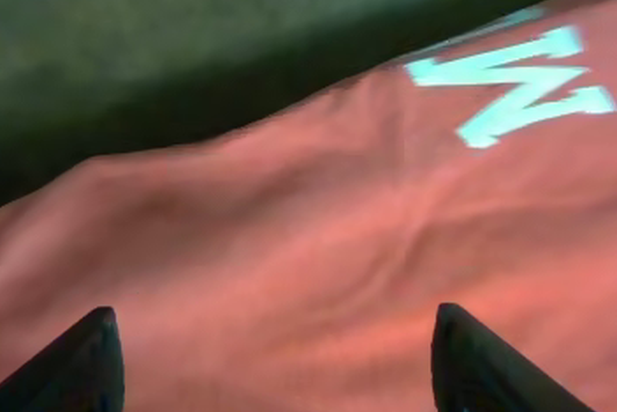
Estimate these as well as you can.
Query: how far r the fingers from the T-shirt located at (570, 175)
[inches] A rough figure will do. Reply in plain English.
Result: roughly 4 in
